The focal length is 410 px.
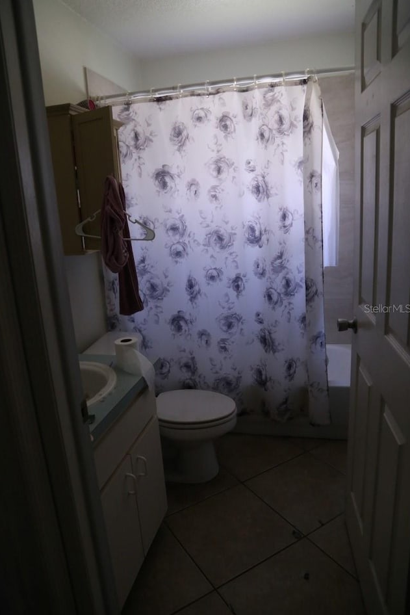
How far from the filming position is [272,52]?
2565mm

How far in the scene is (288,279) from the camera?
2.22 meters

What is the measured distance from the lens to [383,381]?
1.16 meters

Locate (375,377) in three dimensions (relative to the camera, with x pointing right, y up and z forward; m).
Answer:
(0.53, -0.22, 1.26)

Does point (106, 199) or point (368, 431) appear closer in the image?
point (368, 431)

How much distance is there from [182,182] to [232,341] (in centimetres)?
94

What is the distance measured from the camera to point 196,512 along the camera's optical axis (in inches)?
76.3

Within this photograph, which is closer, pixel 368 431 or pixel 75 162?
pixel 368 431

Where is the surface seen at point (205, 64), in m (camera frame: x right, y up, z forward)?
(0.00, 1.59, 2.65)

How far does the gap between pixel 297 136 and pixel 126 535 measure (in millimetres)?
1932

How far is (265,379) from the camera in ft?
7.94

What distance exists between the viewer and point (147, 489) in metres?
1.62

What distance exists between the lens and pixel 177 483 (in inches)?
84.5

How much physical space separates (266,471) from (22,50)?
2.10 m

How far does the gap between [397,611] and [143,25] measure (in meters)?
2.67

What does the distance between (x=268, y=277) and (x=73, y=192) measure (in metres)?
1.10

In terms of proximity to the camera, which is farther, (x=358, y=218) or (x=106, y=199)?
(x=106, y=199)

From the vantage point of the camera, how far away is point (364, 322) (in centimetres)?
138

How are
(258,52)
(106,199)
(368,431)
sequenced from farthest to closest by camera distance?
(258,52) → (106,199) → (368,431)

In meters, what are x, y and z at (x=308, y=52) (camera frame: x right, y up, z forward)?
(0.65, 1.59, 2.54)

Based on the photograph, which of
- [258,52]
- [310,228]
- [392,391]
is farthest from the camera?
[258,52]

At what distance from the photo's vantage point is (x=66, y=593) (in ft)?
3.18

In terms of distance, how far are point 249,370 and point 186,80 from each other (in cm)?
194
